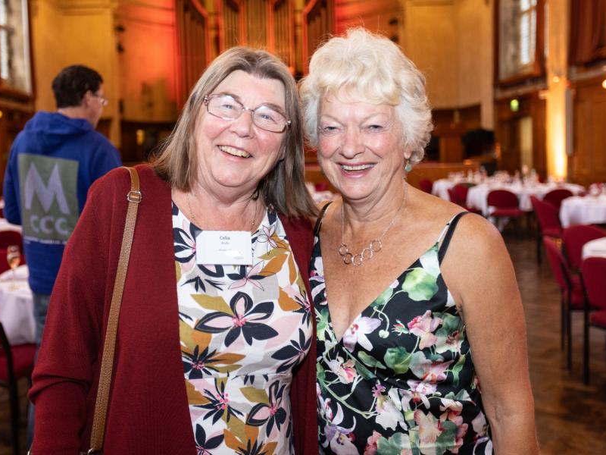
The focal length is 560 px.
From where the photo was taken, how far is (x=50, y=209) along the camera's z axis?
2722mm

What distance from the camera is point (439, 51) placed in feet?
55.0

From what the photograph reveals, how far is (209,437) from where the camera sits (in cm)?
135

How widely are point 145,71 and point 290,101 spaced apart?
17.1 m

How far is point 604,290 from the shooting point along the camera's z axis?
11.5 ft

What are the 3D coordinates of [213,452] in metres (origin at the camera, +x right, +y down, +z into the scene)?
(-0.22, 0.54, 1.35)

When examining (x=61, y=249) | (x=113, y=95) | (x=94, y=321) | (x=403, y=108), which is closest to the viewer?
(x=94, y=321)

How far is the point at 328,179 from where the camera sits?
5.46ft

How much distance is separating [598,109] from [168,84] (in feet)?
39.9

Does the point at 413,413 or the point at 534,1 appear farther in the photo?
the point at 534,1

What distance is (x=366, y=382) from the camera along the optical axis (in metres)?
1.46

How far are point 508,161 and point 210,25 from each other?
10.6 m

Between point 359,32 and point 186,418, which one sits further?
point 359,32

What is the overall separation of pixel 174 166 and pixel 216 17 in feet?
61.8

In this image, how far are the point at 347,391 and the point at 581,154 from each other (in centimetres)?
1257

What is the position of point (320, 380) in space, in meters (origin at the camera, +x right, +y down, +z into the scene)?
(0.05, 0.42, 1.54)

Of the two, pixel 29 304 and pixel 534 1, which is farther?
pixel 534 1

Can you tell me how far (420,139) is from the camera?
157 cm

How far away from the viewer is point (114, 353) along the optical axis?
4.15 feet

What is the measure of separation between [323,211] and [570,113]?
12.3 meters

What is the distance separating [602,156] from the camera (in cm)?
1182

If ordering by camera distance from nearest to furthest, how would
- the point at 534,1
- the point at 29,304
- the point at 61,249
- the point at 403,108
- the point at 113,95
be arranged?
the point at 403,108
the point at 61,249
the point at 29,304
the point at 534,1
the point at 113,95

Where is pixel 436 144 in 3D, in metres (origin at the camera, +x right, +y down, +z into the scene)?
(3.74, -2.32, 15.81)
